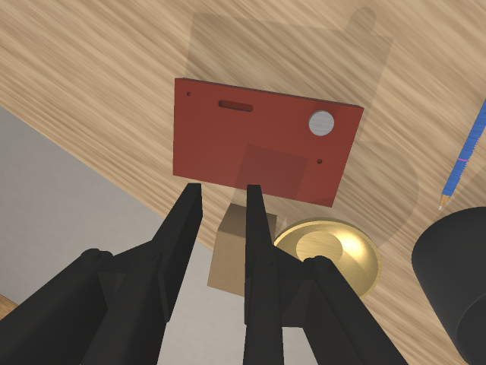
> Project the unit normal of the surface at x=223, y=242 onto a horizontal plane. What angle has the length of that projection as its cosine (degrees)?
90°
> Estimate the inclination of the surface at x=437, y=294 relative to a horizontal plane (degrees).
89°
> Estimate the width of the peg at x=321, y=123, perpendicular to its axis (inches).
0.8 in
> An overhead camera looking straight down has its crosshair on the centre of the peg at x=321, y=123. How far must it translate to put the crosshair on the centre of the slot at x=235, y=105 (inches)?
3.1 in
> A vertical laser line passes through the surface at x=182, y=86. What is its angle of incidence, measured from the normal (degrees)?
0°
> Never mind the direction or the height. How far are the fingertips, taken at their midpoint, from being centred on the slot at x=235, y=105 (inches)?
1.5 in
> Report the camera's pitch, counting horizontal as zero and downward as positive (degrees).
65°
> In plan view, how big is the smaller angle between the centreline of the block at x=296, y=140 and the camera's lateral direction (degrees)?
8°
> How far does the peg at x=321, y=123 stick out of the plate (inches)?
0.4 in
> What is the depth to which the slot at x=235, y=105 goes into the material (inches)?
0.4 in
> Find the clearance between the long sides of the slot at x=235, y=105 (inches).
0.3 in
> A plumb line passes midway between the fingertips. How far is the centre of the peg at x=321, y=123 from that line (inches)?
2.3 in
